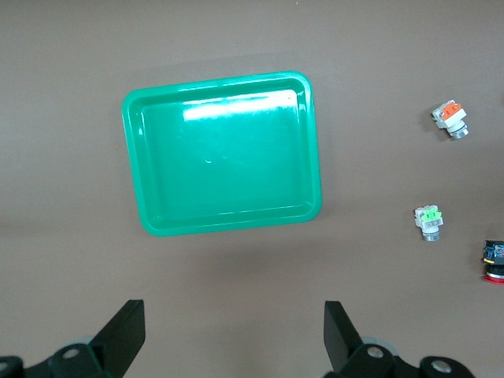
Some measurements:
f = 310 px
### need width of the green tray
Approx. 12.8 inches.

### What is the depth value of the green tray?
Approx. 22.2 inches.

